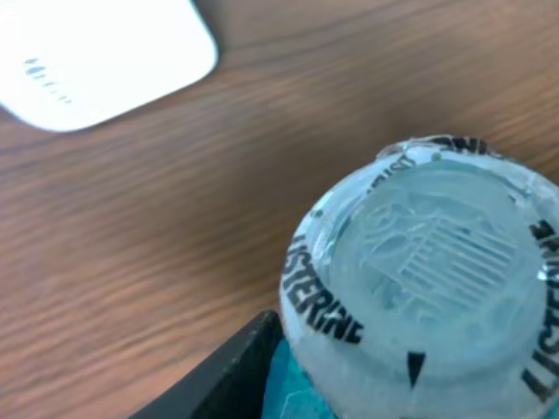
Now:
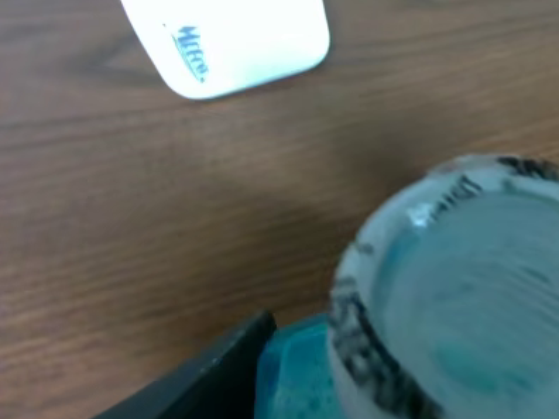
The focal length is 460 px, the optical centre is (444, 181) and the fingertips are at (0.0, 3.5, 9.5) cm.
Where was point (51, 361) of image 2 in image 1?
out of view
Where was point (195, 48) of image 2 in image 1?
[47, 80]
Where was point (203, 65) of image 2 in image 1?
[64, 96]
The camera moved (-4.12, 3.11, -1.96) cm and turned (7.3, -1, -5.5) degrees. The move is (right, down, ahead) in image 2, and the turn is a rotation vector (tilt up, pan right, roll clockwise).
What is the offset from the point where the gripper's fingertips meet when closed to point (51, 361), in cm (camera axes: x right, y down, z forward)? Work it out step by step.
In image 1: out of view, so can't triangulate
Depth by eye ≈ 18.5 cm
Right of the camera ≈ -16.0 cm
Down from the camera ≈ 7.4 cm
From the fingertips = (right, down, depth) - fingertips = (-16.0, 7.4, 18.5) - (0.0, 3.5, 9.5) = (-16.0, 3.9, 9.0) cm
Between the fingers? no
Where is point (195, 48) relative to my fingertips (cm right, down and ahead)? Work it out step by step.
In image 1: (47, 80)
Lens distortion: small
Corrected for the turn = (47, 80) rotated by (-7.3, 1, 5.5) degrees = (78, 106)
Parallax in x = 78 - 195 = -117 px
Pixels from centre = 78 - 444 = -366 px
Depth = (focal length · move right - pixels from centre · move ahead) / parallax = (460 · (-4.12) - (-366) · (-1.96)) / (-117) = (-1895.2 - 717.36) / (-117) = -2612.56 / (-117) = 22.3 cm
Right of the camera ≈ -12.2 cm
Down from the camera ≈ -6.5 cm
From the fingertips = (right, down, depth) - fingertips = (-12.2, -6.5, 22.3) - (0.0, 3.5, 9.5) = (-12.2, -10.0, 12.8) cm
Between the fingers? no
